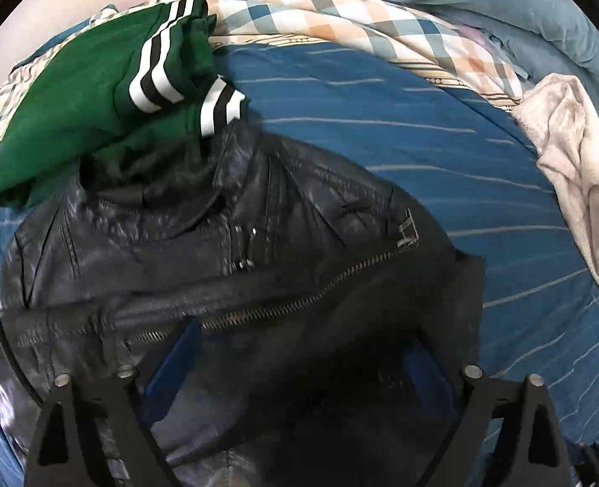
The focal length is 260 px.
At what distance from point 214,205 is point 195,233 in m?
0.030

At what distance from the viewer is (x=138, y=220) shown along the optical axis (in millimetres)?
212

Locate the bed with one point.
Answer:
(503, 278)

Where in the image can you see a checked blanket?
(337, 16)

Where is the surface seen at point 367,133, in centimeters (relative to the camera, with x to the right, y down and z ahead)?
(7.5, -12.1, 25.7)

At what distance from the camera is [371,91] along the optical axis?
0.266m

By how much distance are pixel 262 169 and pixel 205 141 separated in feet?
0.239

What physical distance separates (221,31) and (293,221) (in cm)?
33.0

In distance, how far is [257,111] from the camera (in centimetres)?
25.8

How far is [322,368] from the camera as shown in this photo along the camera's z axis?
145 mm

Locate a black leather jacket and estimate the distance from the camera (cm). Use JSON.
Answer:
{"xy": [228, 253], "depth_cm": 20.4}

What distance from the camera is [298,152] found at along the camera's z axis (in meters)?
0.217

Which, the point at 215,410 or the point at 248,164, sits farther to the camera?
the point at 248,164

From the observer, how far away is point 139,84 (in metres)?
0.167

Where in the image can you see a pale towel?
(578, 179)

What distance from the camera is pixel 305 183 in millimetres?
220

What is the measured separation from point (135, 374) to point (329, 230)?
179 mm

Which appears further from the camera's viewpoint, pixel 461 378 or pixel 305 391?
pixel 305 391

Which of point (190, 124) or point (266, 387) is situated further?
point (190, 124)

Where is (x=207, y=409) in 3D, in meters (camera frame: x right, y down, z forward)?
(-0.061, 0.110, 0.135)

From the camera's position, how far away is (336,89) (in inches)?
10.46
